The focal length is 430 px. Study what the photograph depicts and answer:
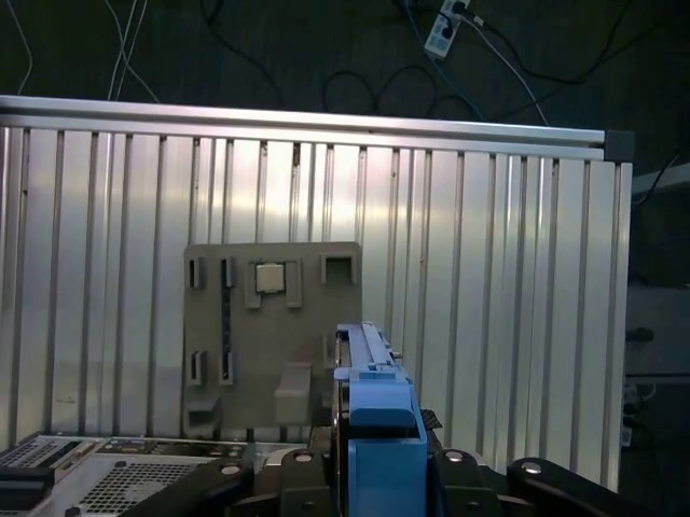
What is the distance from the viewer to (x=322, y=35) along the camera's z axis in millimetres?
1351

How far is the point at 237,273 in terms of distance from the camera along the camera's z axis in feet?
1.639

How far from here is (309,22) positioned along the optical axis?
4.427ft

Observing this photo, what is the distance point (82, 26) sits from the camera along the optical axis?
133.4cm

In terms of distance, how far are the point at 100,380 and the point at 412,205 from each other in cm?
42.7

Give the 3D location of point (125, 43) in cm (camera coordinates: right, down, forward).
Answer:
(-68.8, -70.0, 133.5)

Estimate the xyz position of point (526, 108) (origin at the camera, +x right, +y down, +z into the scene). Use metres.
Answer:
(0.598, -0.511, 1.383)

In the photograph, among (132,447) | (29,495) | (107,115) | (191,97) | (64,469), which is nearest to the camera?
(29,495)

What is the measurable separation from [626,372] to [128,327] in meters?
1.054

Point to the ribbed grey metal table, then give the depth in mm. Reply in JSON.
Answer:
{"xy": [485, 270], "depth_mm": 523}

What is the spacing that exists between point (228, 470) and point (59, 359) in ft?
1.648

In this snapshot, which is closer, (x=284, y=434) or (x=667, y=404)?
(x=284, y=434)

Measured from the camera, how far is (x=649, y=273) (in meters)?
1.389

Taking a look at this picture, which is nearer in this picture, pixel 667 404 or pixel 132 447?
pixel 132 447

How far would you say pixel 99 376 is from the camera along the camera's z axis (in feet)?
1.647

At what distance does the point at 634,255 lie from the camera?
1386 millimetres

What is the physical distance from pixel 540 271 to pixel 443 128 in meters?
0.213

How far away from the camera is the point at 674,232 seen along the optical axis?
1391 mm
